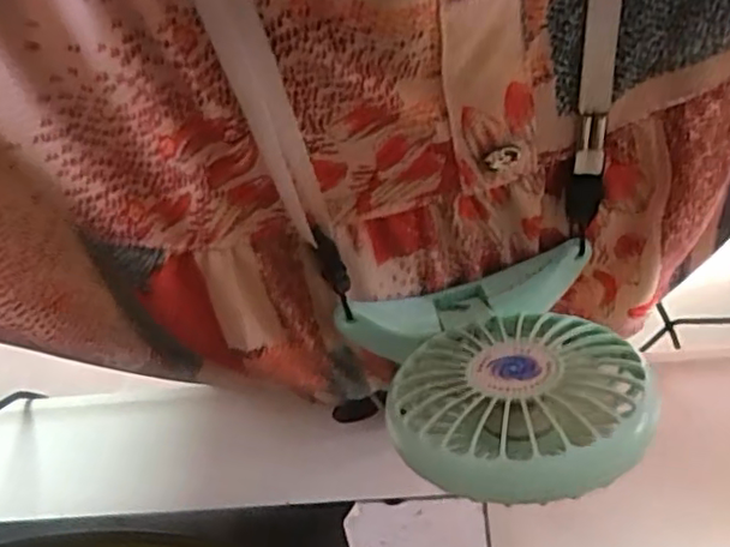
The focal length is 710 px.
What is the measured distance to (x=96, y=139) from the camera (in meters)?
0.181

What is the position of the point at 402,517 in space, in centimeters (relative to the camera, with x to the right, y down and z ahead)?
(2.2, 14.4, 41.9)

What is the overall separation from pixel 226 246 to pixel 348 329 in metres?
0.056

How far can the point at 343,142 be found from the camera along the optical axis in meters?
0.207

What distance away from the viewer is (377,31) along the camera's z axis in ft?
0.573

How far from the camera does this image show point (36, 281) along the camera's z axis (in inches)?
8.93

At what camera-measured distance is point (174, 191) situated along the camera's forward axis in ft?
0.637

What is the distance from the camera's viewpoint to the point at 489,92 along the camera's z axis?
0.203 m

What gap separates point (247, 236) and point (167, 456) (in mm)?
301

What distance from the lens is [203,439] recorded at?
0.468 metres

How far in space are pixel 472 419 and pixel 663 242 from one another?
0.293ft

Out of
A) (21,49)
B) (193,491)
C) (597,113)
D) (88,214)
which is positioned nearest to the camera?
(21,49)

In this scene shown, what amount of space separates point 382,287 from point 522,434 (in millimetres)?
70

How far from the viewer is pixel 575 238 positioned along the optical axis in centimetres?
25.2

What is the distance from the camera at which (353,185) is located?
219 millimetres

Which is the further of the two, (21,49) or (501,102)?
(501,102)

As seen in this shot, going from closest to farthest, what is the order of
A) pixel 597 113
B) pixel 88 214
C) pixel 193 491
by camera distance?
pixel 88 214 < pixel 597 113 < pixel 193 491

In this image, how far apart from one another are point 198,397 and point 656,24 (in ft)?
1.244

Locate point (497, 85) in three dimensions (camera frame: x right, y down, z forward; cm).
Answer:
(3.8, -5.3, 20.2)

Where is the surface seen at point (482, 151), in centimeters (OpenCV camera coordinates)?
(3.6, -3.7, 21.8)

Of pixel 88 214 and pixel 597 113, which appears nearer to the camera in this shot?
pixel 88 214

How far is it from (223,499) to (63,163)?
1.012 feet

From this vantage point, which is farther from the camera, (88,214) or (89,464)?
(89,464)
